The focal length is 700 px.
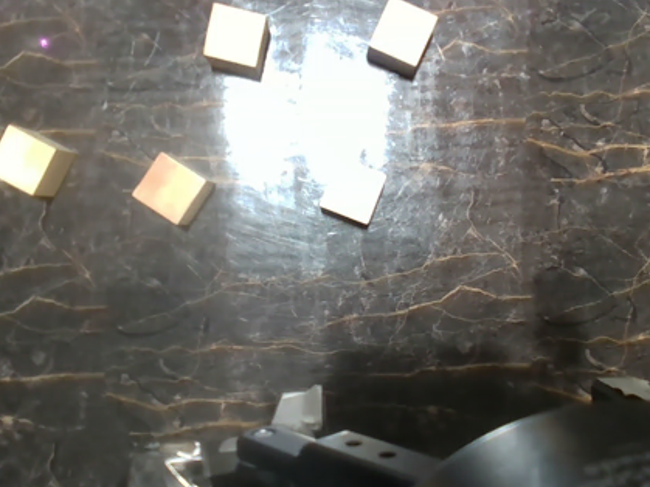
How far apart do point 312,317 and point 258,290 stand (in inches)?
1.44

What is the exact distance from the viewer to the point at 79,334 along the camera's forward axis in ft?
1.405

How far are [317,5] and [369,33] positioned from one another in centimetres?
3.6

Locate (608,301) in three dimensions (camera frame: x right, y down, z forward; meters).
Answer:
(0.171, 0.035, 0.424)

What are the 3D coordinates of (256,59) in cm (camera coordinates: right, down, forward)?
(-3.8, -10.3, 39.3)

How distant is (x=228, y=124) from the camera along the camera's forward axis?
1.388 feet

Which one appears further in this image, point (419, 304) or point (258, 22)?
point (419, 304)

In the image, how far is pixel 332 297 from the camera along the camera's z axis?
426 millimetres

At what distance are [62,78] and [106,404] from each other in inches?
7.80

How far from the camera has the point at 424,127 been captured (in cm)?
42.1

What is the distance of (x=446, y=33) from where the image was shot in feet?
1.373

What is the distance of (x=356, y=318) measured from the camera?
426 millimetres

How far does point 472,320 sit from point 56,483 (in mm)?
271

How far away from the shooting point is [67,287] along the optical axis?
42.7 centimetres

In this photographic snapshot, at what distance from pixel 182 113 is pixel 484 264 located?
0.668 ft

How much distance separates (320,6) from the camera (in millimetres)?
419

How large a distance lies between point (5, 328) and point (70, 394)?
5.6cm

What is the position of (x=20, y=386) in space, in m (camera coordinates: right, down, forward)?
(-0.184, 0.087, 0.430)

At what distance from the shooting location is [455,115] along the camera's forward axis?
1.379 ft
